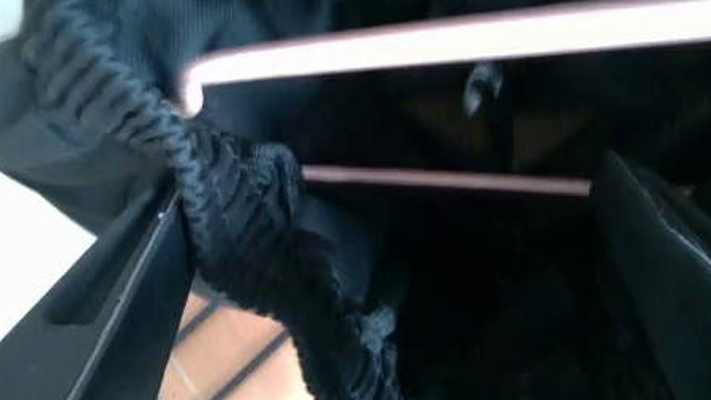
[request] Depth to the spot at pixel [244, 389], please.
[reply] approximately 1163 millimetres
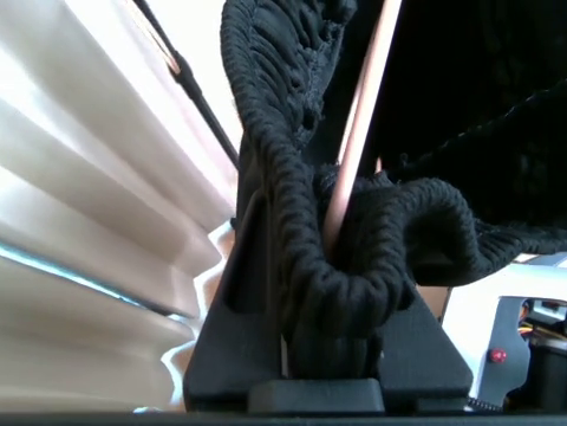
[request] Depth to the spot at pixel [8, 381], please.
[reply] approximately 680 millimetres
